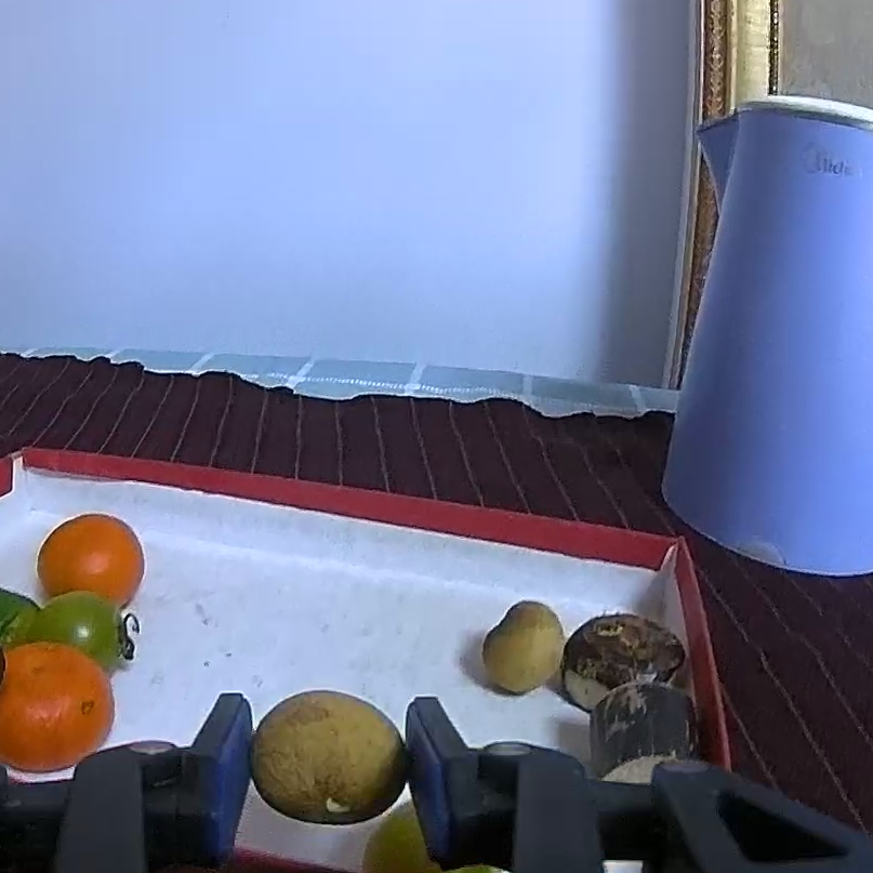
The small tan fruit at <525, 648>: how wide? 1.1 in.
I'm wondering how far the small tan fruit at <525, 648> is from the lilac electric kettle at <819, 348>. 8.7 in.
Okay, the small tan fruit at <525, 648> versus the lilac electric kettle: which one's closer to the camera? The small tan fruit.
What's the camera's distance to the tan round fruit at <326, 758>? 5.0 in.
